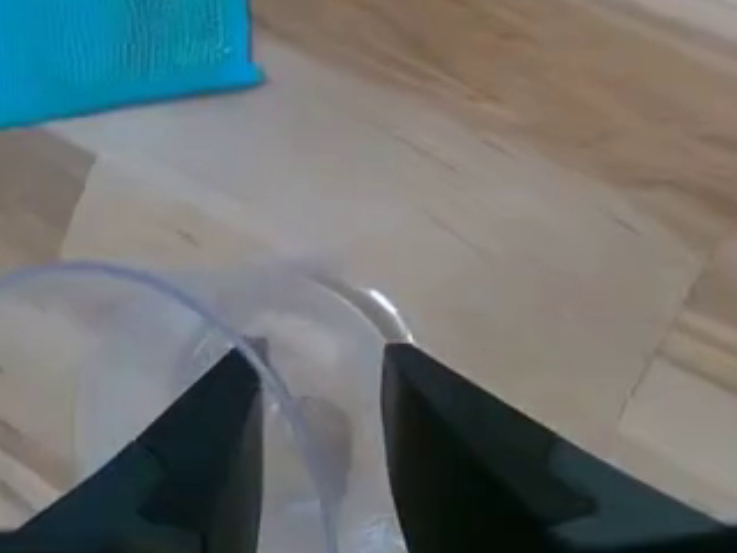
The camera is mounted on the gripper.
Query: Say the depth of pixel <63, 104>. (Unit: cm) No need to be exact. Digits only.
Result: 19
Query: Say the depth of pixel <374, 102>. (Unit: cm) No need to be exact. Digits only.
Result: 17
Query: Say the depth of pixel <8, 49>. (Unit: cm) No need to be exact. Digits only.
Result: 19
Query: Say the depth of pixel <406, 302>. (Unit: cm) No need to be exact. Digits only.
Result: 17
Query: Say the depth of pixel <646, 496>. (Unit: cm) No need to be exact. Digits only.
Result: 7
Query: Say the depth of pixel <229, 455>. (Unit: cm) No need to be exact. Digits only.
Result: 7
